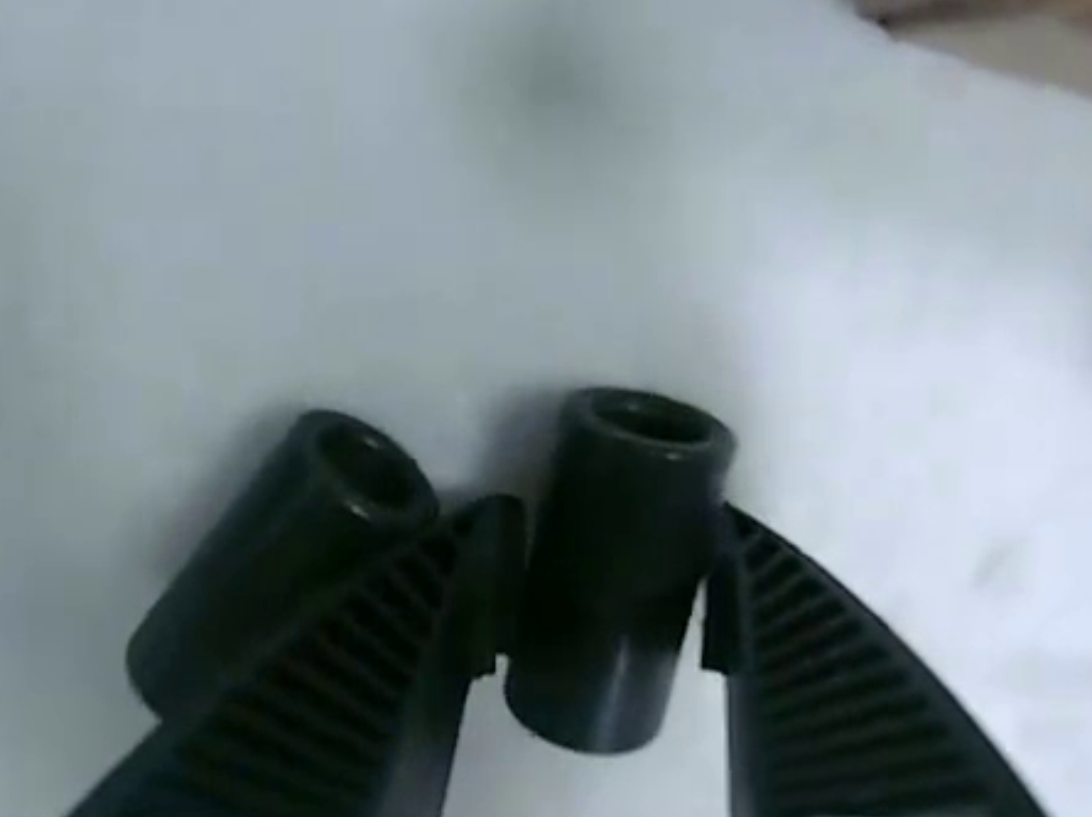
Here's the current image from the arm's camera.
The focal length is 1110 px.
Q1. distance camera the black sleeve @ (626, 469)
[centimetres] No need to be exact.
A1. Around 10 cm.

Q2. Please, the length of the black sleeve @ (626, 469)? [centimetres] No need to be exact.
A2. That's around 4 cm.

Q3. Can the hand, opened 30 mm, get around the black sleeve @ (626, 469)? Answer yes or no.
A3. yes

